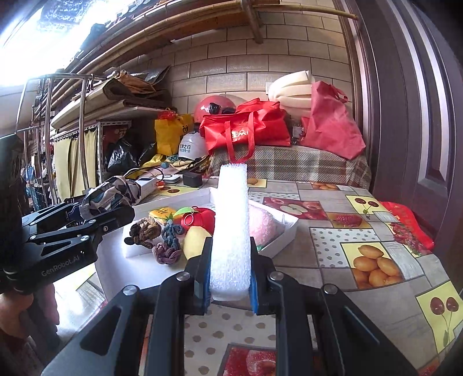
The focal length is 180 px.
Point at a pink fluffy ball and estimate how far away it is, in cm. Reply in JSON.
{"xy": [262, 226], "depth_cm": 22.2}
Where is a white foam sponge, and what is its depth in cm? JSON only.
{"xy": [230, 257], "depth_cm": 8.7}
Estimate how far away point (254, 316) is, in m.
0.162
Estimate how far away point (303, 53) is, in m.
0.788
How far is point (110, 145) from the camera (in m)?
0.978
